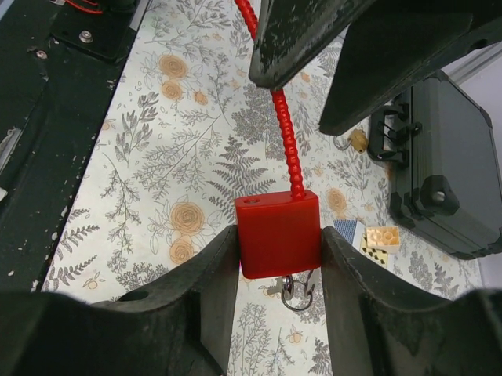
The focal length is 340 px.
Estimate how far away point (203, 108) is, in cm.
46.0
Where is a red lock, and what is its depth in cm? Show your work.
Location: (277, 218)
Opposite edges: (239, 238), (320, 229)
Span in the image = sqrt((320 - 239)**2 + (238 - 229)**2) = 81 px
Physical span ~ 3.2 cm
Distance = focal length * physical span / span in the image = 340 * 3.2 / 81 = 13.4 cm
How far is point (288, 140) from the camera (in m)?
0.136
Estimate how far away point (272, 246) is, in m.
0.132
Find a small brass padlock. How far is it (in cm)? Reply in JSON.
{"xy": [358, 139], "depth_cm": 60.1}
